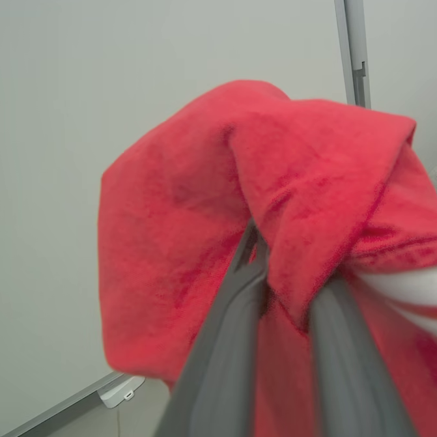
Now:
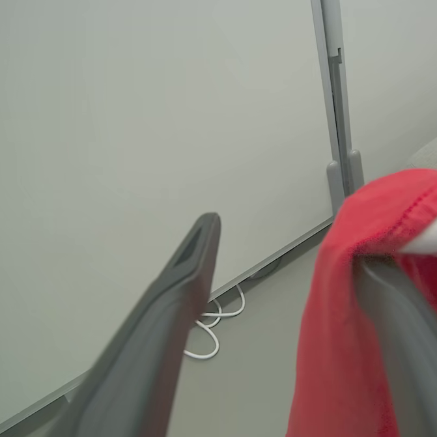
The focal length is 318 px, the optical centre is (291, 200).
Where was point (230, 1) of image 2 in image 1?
[260, 20]
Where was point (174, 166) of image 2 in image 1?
hidden
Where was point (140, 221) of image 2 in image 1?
hidden
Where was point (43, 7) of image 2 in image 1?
[92, 29]
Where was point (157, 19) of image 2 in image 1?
[193, 38]
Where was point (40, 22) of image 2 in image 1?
[89, 42]
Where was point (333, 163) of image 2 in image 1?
hidden
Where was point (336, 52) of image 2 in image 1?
[360, 65]
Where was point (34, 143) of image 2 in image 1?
[80, 153]
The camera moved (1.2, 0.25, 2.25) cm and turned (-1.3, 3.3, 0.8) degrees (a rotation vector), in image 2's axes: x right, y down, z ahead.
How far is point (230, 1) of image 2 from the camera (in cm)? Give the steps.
In image 1: (260, 20)
Lens distortion: small
With the camera's turn undone = (260, 20) rotated by (1.3, -3.3, -0.8) degrees = (238, 10)
Parallax in y = 10 - 1 = 9 px, too small to triangulate
Estimated depth ≈ 55.3 cm
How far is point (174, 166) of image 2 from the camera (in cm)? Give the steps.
In image 1: hidden, so can't triangulate
Estimated depth ≈ 59.2 cm
